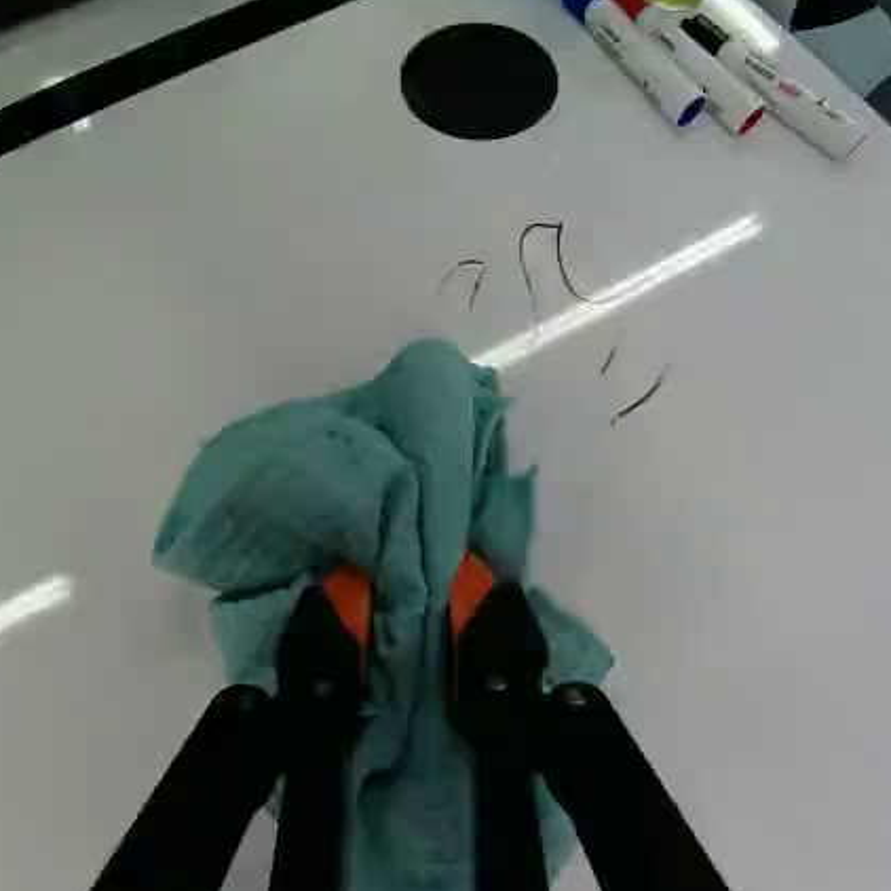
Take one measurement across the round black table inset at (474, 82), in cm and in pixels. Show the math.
Physical size ≈ 9.2 cm
Edge pixels: (400, 82), (558, 82)
Apparent size = 558 - 400 = 158 px
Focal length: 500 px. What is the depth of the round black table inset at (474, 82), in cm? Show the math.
Distance from the camera = focal length × physical size / apparent size = 500 × 9.2 / 158 = 29.1 cm
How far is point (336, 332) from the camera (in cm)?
24.9
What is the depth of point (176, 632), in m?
0.21
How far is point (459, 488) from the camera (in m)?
0.13
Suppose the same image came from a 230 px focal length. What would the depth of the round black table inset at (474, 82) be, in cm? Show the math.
Distance from the camera = focal length × physical size / apparent size = 230 × 9.2 / 158 = 13.4 cm
